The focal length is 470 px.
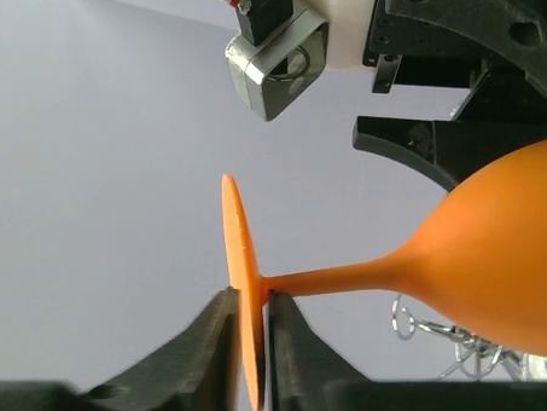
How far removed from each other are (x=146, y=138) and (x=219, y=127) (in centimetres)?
12.8

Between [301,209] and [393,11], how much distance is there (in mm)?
667

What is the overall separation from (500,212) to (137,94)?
792 mm

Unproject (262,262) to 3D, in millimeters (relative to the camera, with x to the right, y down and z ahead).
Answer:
(-18, 93, 758)

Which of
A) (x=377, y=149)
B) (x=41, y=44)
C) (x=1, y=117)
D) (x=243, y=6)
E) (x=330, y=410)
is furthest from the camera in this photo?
(x=41, y=44)

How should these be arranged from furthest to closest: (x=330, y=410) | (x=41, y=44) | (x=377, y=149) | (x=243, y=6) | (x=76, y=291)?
(x=41, y=44) > (x=76, y=291) > (x=377, y=149) > (x=243, y=6) > (x=330, y=410)

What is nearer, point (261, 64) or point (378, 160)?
point (261, 64)

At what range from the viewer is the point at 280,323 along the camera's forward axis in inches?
4.33

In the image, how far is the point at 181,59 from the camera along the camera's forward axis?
90.6 centimetres

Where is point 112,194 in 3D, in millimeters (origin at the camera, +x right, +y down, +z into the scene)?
(-255, -18, 754)

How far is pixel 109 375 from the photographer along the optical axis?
0.636m

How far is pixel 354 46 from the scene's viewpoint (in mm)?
213

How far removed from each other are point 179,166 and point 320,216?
0.254 m

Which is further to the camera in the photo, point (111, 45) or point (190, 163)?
point (111, 45)

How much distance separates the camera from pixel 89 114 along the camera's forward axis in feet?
2.653

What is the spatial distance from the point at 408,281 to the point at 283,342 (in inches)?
2.91

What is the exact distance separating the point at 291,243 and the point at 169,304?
220mm

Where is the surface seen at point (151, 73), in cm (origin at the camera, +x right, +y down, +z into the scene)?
(-22.0, -23.8, 87.5)

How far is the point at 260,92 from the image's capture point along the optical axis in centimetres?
20.5

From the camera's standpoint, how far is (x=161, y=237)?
73.9cm

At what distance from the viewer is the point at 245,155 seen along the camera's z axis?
842mm

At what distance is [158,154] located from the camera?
0.804 meters

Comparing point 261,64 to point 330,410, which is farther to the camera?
point 261,64
